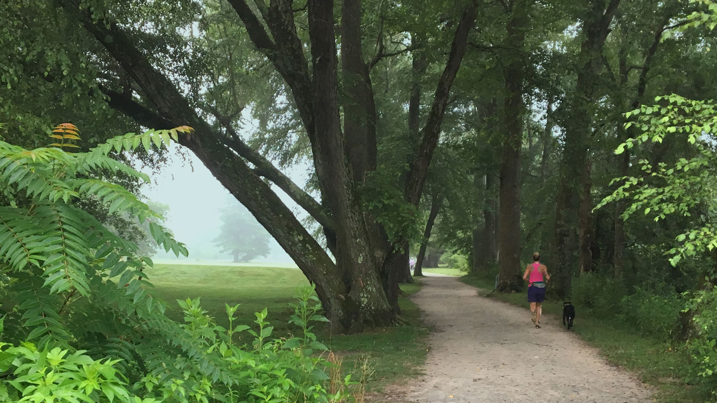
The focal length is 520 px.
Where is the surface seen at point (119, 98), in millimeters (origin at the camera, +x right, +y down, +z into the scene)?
(-5515, -2386, 11938)

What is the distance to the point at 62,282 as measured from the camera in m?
2.17

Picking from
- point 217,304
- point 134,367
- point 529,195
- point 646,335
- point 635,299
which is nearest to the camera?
point 134,367

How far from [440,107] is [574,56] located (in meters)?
5.32

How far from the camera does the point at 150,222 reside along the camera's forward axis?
8.11 ft

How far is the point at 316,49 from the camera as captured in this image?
11109mm

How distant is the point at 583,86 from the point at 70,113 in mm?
14045

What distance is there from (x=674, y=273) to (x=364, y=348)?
50.5ft

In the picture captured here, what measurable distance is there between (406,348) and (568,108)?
911 cm

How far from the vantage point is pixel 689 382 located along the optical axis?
6.85 meters

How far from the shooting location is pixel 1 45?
7.18 metres

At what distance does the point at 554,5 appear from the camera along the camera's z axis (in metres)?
16.4

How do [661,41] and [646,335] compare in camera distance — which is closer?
[646,335]

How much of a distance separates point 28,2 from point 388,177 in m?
7.88

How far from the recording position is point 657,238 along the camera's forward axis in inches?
777

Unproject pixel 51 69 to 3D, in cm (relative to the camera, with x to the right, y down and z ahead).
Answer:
(-494, -212, 833)

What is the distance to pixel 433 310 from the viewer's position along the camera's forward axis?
18.0 meters

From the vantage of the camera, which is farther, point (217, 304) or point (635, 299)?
point (217, 304)

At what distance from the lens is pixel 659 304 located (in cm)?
1138

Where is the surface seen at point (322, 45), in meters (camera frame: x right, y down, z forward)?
(-0.77, -3.35, 11.09)

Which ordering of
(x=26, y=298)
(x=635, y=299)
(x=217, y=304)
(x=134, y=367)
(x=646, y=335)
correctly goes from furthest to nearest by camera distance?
1. (x=217, y=304)
2. (x=635, y=299)
3. (x=646, y=335)
4. (x=134, y=367)
5. (x=26, y=298)

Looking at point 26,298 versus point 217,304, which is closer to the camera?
point 26,298

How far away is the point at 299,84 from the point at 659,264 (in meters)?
17.4
